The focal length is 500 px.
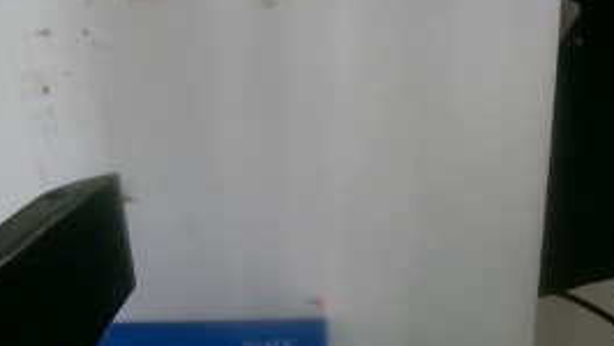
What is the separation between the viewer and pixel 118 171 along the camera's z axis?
305 mm

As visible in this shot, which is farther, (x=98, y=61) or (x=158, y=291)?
(x=158, y=291)

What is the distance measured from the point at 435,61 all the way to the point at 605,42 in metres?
0.184

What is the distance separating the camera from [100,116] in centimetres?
29.7

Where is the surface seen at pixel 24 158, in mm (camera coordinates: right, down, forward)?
(-169, -9, 304)

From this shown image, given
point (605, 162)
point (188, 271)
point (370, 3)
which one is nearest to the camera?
point (370, 3)

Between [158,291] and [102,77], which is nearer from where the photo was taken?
[102,77]

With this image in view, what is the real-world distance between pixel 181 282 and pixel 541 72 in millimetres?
254

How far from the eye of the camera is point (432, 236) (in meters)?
0.312

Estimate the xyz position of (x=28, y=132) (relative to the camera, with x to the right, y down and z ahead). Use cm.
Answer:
(-16.4, -2.4, 30.0)

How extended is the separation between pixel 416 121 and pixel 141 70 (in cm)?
16.1

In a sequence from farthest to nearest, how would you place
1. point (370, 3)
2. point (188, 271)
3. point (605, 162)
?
1. point (605, 162)
2. point (188, 271)
3. point (370, 3)

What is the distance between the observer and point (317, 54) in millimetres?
284

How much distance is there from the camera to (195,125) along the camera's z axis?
297 mm

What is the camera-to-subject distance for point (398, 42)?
281 mm

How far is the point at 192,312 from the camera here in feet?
1.080

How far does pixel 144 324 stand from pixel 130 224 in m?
0.069

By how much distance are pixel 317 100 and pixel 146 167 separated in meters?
0.110

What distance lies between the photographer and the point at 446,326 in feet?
1.078

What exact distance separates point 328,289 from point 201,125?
0.130 metres

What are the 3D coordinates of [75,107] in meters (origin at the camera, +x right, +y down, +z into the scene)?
(-0.134, -0.038, 0.295)

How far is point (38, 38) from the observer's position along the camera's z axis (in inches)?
11.24
